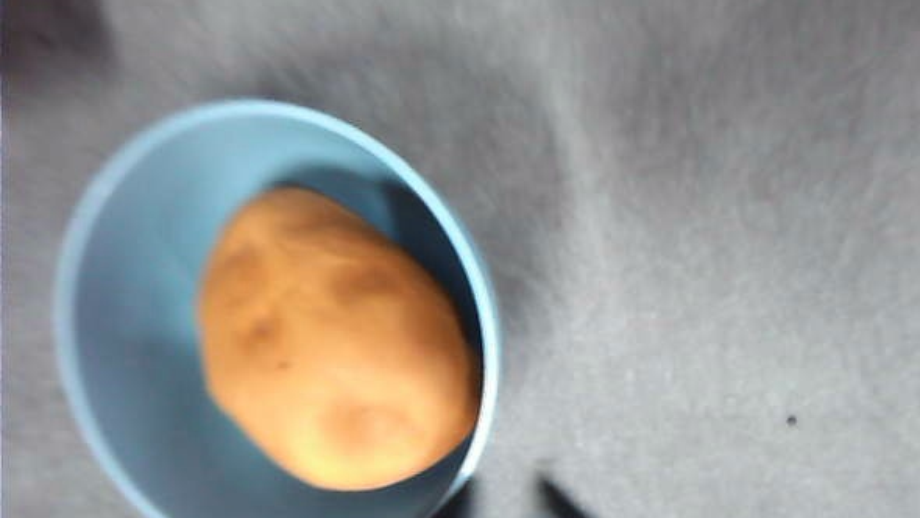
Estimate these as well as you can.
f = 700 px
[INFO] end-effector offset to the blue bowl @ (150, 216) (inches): left: 4; up: 1; forward: 3
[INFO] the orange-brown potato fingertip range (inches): 2
